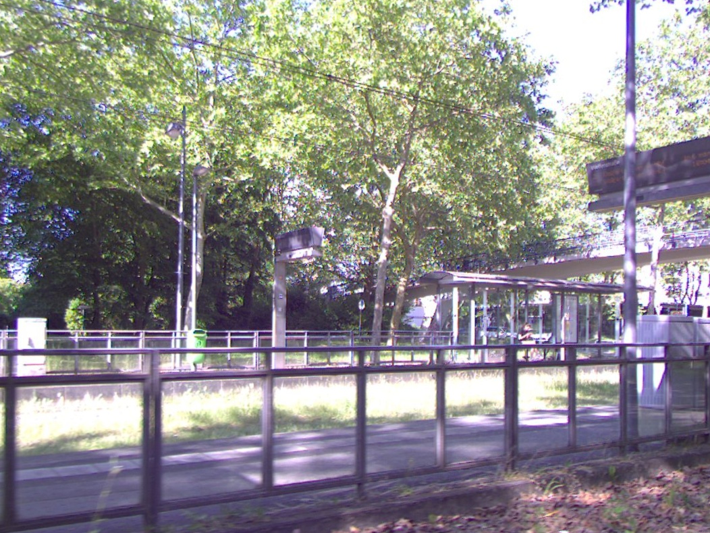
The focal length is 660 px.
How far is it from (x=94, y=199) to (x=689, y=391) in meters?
29.8

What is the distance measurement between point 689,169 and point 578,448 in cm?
397

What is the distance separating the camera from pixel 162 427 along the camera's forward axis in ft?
27.4

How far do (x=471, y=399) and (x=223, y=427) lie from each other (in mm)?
4942

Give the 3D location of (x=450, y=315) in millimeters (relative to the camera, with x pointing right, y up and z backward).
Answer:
(2813, -1440, -20242)

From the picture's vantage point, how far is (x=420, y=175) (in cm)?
2684

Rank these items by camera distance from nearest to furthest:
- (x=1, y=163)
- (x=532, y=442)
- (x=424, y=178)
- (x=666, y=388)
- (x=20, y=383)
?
(x=20, y=383) < (x=532, y=442) < (x=666, y=388) < (x=424, y=178) < (x=1, y=163)

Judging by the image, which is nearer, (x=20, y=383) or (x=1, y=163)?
(x=20, y=383)

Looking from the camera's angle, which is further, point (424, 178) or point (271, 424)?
point (424, 178)

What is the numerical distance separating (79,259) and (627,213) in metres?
31.7

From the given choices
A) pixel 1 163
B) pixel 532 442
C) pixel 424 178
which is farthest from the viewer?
pixel 1 163

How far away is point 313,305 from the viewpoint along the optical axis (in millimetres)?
48160

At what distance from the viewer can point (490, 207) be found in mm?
31756

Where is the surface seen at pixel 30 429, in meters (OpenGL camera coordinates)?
(-3.89, -1.88, -7.55)

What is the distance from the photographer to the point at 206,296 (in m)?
37.3

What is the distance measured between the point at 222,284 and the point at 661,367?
108 feet

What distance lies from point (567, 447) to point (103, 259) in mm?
33741

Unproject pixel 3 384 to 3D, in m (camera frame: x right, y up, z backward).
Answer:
(-1.71, -0.55, -3.06)

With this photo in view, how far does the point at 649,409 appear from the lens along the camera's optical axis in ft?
21.8

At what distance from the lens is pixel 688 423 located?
663 centimetres

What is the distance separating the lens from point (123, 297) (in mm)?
38839

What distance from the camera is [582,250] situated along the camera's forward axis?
39.4 m

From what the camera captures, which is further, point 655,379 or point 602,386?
point 602,386
